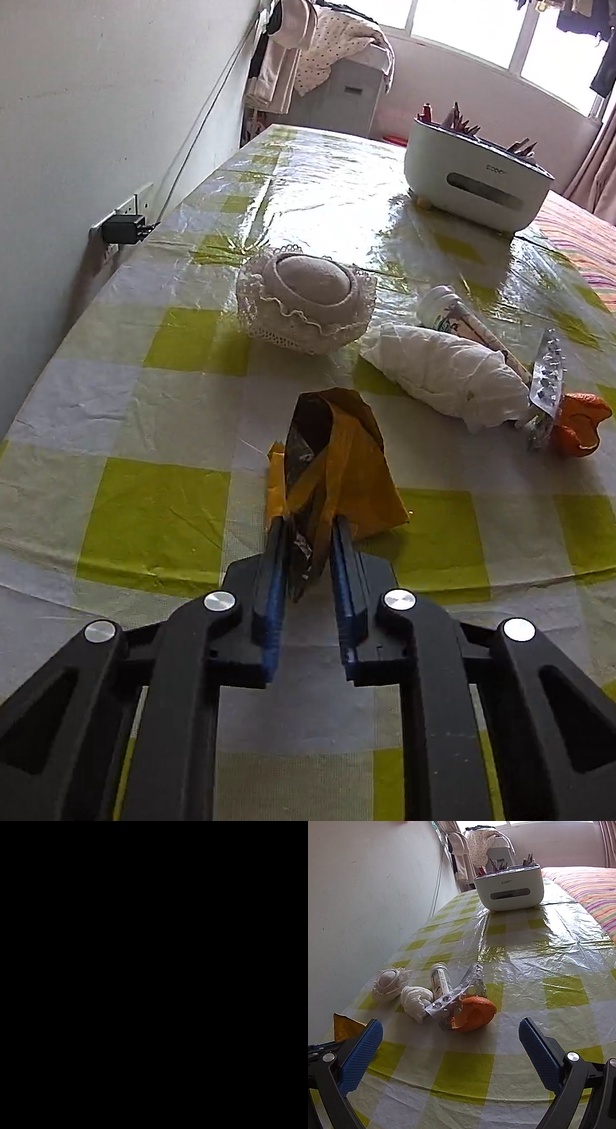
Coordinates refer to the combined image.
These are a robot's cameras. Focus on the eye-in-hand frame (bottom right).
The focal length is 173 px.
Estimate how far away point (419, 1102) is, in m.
0.136
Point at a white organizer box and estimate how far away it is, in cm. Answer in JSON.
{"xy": [509, 890], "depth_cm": 40.5}
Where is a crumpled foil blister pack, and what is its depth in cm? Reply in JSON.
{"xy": [458, 995], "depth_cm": 20.6}
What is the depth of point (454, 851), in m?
1.297
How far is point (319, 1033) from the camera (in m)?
0.434
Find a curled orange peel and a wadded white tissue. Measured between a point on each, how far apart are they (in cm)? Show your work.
Curled orange peel: at (473, 1013), depth ~ 18.0 cm
Wadded white tissue: at (416, 1002), depth ~ 21.2 cm
Offset in the image plane ~ 6.8 cm
Depth offset = 21.2 - 18.0 = 3.2 cm
Straight-line distance = sqrt(offset in the image plane**2 + depth offset**2) = sqrt(6.8**2 + 3.2**2) = 7.5 cm
